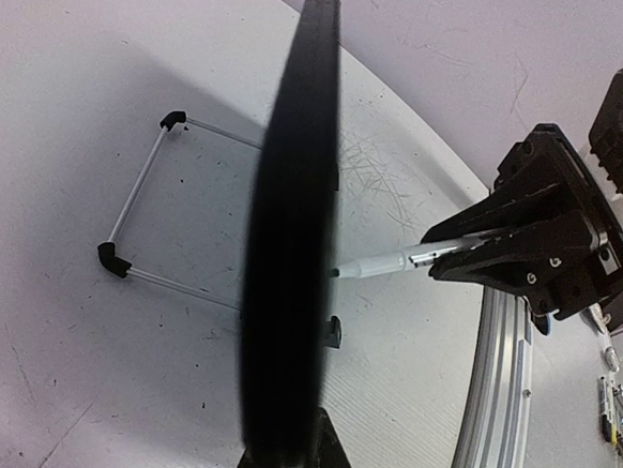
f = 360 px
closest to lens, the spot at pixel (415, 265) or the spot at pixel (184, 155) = the spot at pixel (415, 265)
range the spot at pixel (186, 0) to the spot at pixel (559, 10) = 0.639 m
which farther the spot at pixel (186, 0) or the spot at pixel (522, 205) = the spot at pixel (186, 0)
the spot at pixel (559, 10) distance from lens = 0.470 m
